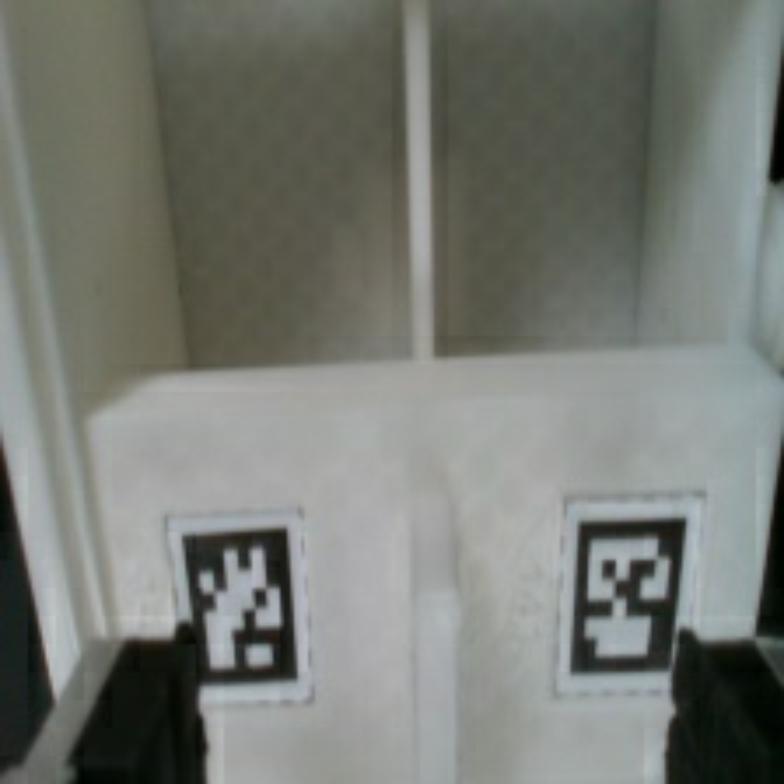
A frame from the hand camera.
Give your best guess for how wide the wall tags at 236,596 is. [mm] Write numbers in words. Answer: twenty-three millimetres
Guess how far the wall tags at 236,596 is from the lens. [mm] Write numbers in words. Answer: one hundred two millimetres
